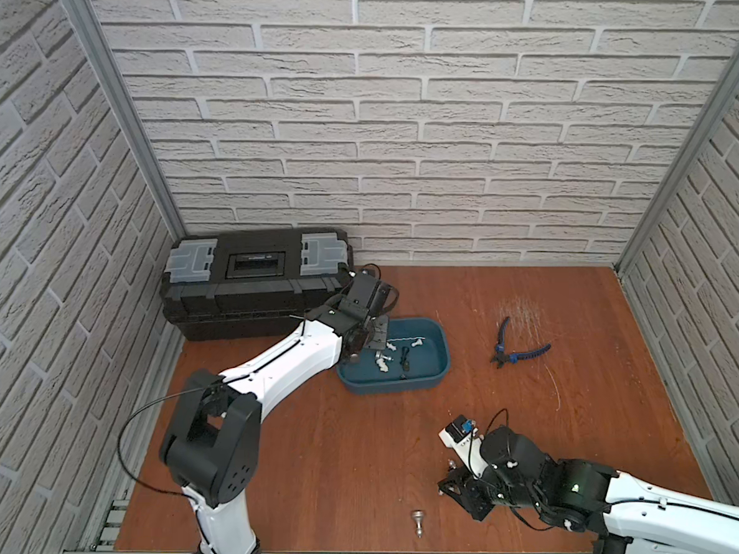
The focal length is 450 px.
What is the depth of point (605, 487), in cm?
56.1
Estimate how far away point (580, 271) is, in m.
1.222
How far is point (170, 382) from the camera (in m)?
1.008
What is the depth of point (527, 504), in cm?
63.3
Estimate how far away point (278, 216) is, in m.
1.155
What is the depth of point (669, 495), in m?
0.524
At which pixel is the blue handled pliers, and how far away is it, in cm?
(500, 357), 103.2 cm
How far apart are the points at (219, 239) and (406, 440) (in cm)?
61.1
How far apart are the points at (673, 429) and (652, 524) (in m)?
0.516
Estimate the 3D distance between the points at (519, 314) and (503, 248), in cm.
21.3
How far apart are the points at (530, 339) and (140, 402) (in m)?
0.914
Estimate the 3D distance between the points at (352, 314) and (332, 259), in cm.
30.6
